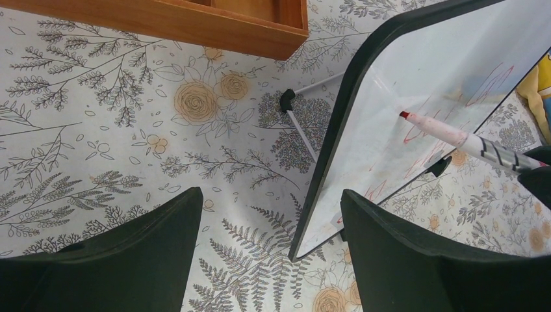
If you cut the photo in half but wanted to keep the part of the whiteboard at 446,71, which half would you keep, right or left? Right
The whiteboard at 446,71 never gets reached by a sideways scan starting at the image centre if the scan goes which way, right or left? Left
